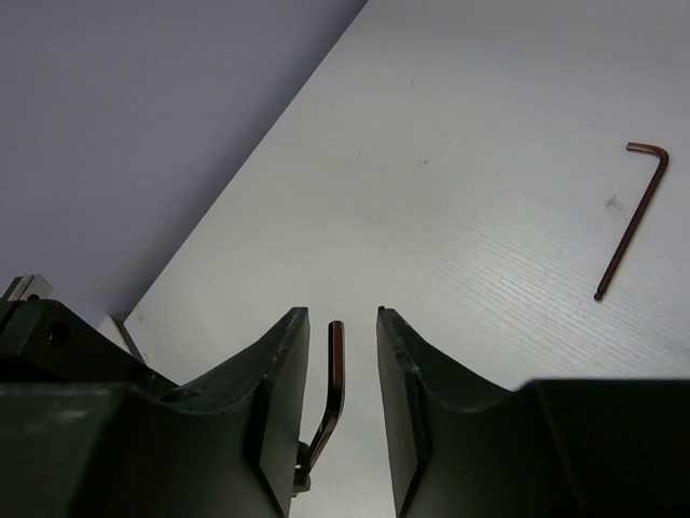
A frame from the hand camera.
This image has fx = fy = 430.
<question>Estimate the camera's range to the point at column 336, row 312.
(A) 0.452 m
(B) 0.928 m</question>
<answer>A</answer>
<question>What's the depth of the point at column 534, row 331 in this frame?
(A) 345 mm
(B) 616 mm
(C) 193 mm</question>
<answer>A</answer>
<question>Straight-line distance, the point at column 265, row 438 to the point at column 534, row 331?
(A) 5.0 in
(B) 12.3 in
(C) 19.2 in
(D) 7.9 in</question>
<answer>B</answer>
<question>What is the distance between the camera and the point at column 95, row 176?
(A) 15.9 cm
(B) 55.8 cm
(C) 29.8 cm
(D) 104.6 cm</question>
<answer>B</answer>
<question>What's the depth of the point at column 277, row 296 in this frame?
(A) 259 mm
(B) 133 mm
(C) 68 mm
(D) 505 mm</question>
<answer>D</answer>
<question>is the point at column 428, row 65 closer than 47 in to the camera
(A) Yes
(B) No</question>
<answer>A</answer>
